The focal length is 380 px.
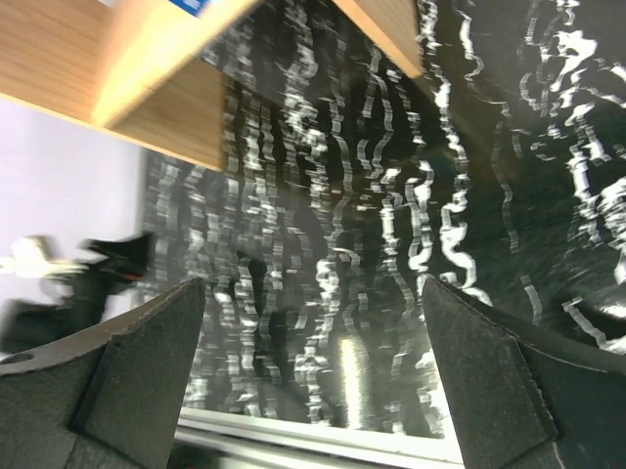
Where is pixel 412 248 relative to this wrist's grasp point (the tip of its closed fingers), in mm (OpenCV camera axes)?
(106, -8, 270)

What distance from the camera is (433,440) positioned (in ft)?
1.23

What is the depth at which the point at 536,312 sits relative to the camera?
334mm

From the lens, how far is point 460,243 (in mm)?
386

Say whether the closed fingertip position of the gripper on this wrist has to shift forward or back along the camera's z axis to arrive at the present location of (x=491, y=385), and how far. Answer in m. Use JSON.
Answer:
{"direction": "back", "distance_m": 0.058}

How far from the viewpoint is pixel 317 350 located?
0.48m

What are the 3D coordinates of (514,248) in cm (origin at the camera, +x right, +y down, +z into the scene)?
(18.3, 0.9, 35.3)

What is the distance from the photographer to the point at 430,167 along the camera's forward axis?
0.42 meters

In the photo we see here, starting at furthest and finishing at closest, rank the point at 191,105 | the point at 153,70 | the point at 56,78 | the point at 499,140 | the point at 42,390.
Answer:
the point at 191,105
the point at 56,78
the point at 153,70
the point at 499,140
the point at 42,390

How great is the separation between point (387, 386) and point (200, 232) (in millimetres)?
437

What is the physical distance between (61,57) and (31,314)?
0.34 m

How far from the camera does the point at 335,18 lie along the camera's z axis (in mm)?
554

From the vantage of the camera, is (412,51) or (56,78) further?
(56,78)

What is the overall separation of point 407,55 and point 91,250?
48.8 centimetres

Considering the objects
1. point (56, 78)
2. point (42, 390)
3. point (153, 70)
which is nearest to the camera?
point (42, 390)

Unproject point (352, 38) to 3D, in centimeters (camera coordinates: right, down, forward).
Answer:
(4.9, -27.6, 52.5)

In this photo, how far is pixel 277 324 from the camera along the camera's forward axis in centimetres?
53.3

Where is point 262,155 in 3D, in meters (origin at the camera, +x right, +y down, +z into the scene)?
(-0.086, -0.132, 0.611)

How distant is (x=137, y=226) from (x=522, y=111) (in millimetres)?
786

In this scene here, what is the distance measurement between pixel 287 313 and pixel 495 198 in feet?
0.98

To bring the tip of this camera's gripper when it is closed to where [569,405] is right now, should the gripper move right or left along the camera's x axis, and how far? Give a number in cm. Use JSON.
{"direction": "right", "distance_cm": 4.4}

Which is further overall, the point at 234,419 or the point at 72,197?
the point at 72,197

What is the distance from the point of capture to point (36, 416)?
2.43 inches

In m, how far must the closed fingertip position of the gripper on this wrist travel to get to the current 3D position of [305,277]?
0.36

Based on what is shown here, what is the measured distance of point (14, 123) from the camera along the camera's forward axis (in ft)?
2.57

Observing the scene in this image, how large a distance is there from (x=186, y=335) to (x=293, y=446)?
42.5 centimetres
